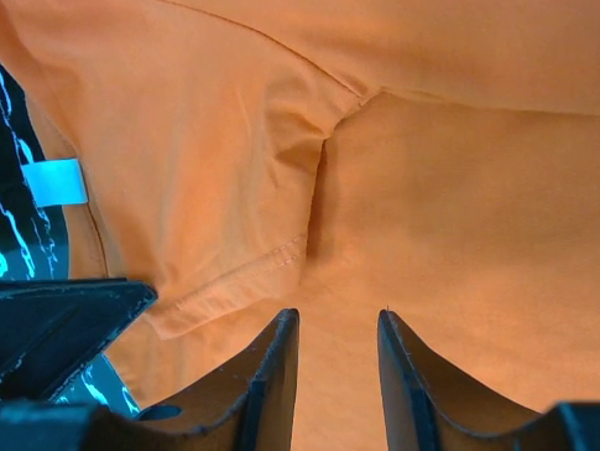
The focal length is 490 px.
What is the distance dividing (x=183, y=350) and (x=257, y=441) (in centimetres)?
22.2

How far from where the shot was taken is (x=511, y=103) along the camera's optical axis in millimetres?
143

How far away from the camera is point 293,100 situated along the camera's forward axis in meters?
0.177

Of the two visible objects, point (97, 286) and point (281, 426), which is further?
point (97, 286)

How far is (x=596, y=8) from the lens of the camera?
0.124 m

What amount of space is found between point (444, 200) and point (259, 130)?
0.238 feet

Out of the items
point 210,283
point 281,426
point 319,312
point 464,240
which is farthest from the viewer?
point 210,283

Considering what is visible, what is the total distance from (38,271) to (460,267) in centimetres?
32.4

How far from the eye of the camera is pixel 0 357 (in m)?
0.227

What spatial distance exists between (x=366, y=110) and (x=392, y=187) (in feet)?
0.094

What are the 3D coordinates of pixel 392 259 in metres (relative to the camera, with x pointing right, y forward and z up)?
(0.036, 0.185, -0.013)

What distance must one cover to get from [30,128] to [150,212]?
0.390 ft

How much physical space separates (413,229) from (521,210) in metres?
0.039

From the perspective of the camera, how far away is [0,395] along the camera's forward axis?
22.0cm

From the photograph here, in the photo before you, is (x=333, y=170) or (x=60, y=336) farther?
(x=60, y=336)

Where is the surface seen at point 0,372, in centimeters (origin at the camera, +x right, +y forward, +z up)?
(-13.5, 22.6, -6.7)

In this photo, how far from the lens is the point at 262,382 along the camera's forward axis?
3.52 inches

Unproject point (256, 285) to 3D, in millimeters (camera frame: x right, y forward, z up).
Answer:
(-19, 213, -26)

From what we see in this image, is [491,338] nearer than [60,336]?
Yes

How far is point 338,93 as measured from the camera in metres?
0.173

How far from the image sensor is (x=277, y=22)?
0.178 m

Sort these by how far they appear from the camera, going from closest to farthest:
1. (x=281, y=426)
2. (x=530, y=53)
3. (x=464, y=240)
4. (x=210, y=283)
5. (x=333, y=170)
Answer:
(x=281, y=426) → (x=530, y=53) → (x=464, y=240) → (x=333, y=170) → (x=210, y=283)

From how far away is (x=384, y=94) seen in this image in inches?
6.60
